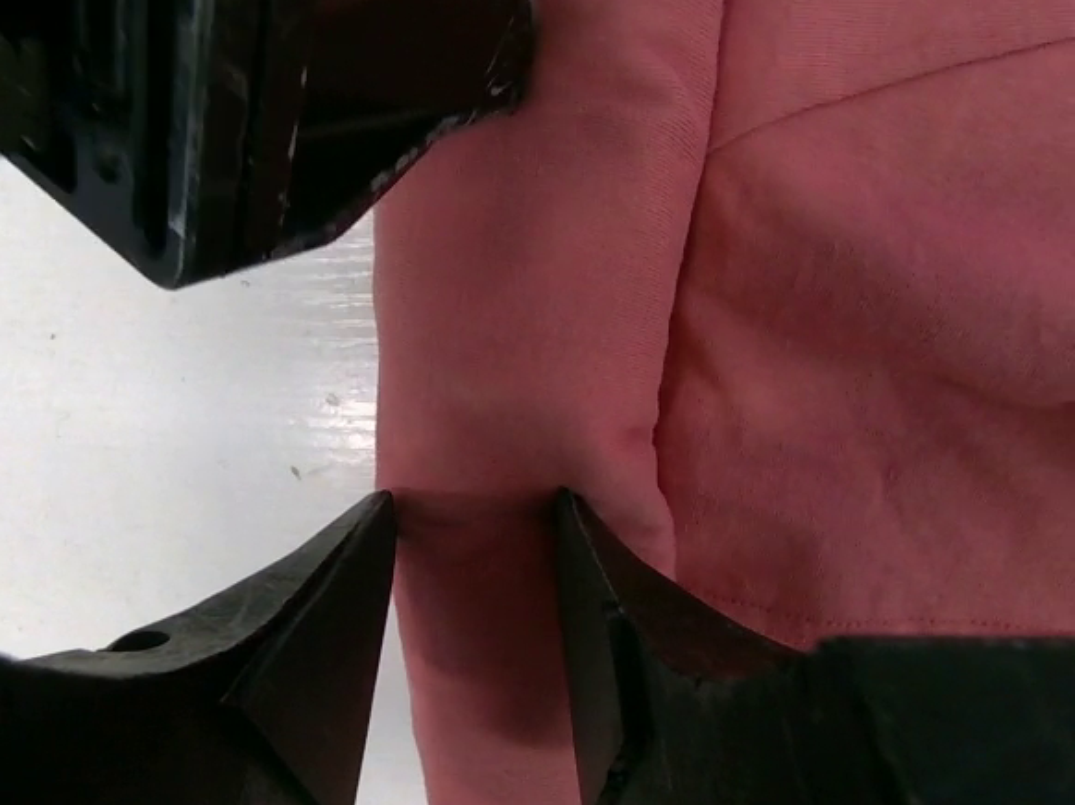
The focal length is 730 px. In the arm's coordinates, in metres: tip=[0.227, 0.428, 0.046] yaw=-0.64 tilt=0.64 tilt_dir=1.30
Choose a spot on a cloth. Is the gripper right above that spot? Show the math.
Cloth: pixel (745, 290)
Going straight down, the gripper lands at: (473, 514)
Error right in the picture ≈ 0.051 m
Error up in the picture ≈ 0.044 m
Picture right, in the arm's axes = (cos(yaw), sin(yaw)) = (cos(-0.64), sin(-0.64)) = (0.802, -0.597)
Picture up, in the arm's axes = (-sin(yaw), cos(yaw)) = (0.597, 0.802)
Move = error right × picture right + error up × picture up = 0.051 × (0.802, -0.597) + 0.044 × (0.597, 0.802) = (0.067, 0.005) m
Goal = tip + move = (0.227, 0.428) + (0.067, 0.005) = (0.294, 0.433) m
Distance to move = √(0.067² + 0.005²) = 0.067 m
Lined up (within 0.02 m)? 0.067 ≥ 0.02, so no
